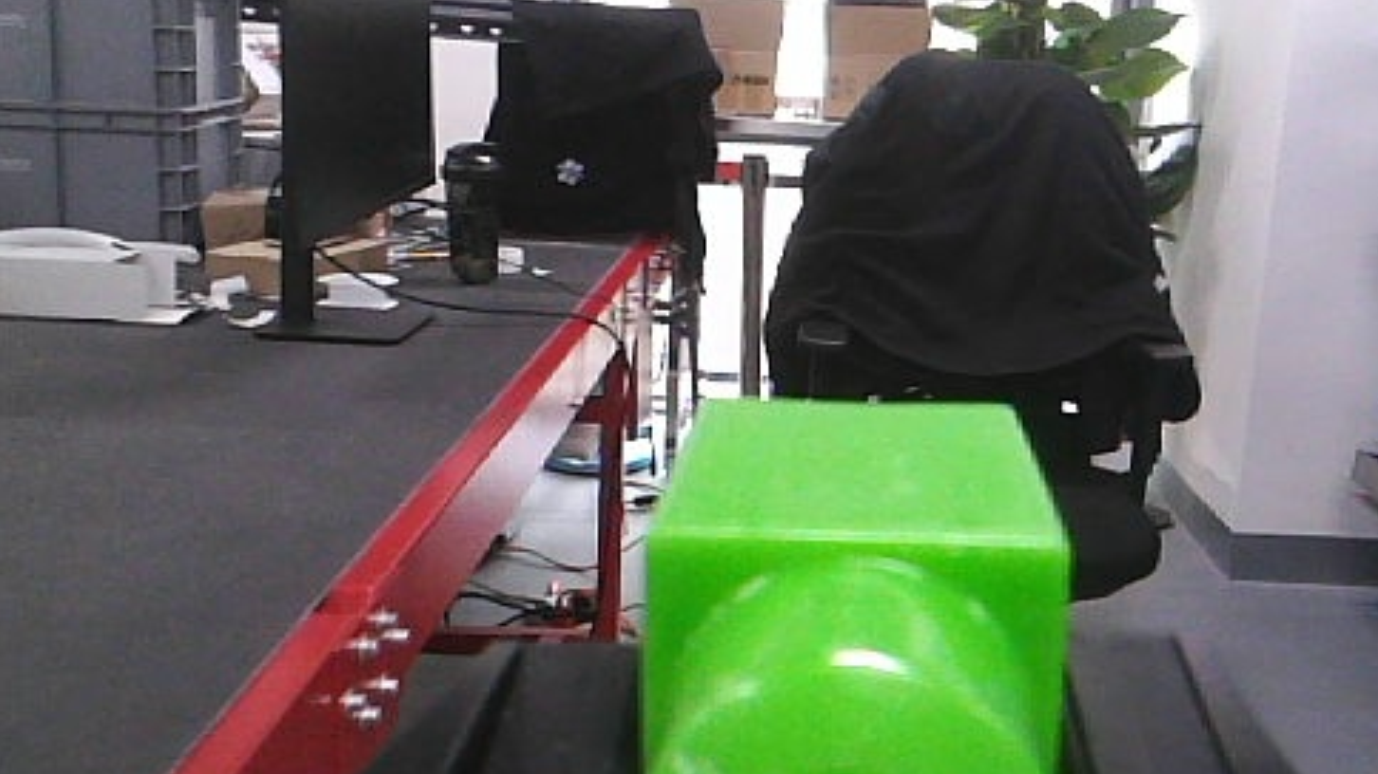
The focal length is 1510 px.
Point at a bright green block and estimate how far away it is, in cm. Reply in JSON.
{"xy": [858, 564], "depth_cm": 9.6}
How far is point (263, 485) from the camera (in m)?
1.262
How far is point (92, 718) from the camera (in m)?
0.864
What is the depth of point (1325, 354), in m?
2.908
